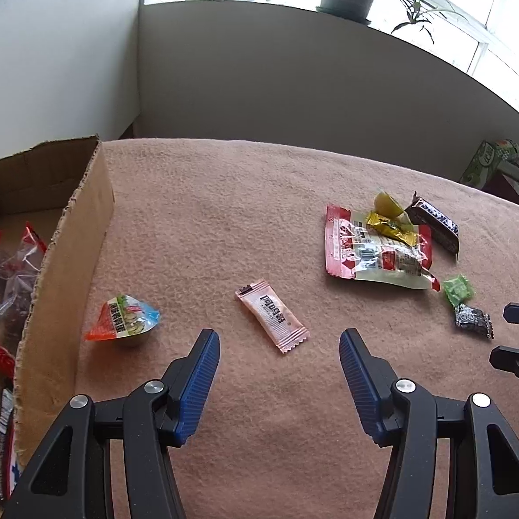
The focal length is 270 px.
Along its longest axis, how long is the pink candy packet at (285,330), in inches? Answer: Based on the photo, the length of the pink candy packet at (285,330) is estimated at 1.9 inches.
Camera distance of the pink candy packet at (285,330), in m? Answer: The camera is separated from the pink candy packet at (285,330) by 0.155 metres.
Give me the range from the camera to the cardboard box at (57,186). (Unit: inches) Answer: The camera sees the cardboard box at (57,186) at a depth of 6.4 inches.
